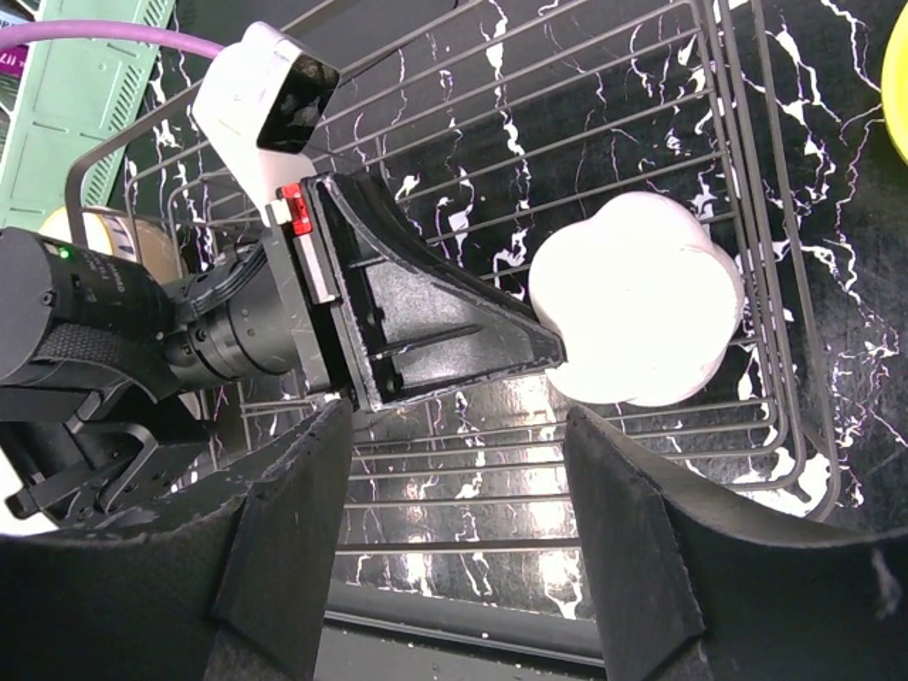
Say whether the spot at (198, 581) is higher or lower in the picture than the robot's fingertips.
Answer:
lower
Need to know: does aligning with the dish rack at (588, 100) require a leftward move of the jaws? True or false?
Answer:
false
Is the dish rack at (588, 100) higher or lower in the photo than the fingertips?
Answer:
higher
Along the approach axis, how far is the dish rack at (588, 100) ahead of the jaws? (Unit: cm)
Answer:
22.6
